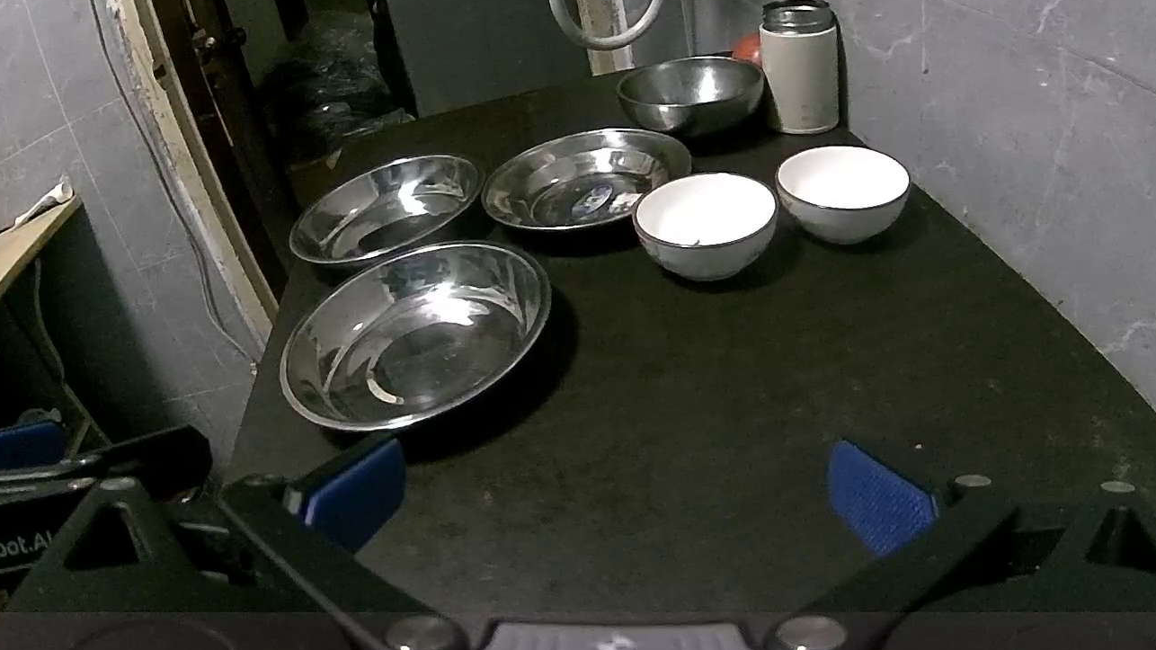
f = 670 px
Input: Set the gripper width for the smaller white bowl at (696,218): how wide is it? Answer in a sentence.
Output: The real width of the smaller white bowl at (696,218) is roughly 8.6 cm.
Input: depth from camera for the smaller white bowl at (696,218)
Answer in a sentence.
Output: The z-distance from the camera to the smaller white bowl at (696,218) is 43.5 cm.
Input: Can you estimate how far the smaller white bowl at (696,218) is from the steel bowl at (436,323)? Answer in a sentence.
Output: A straight line from the steel bowl at (436,323) to the smaller white bowl at (696,218) would be 18.0 cm long.
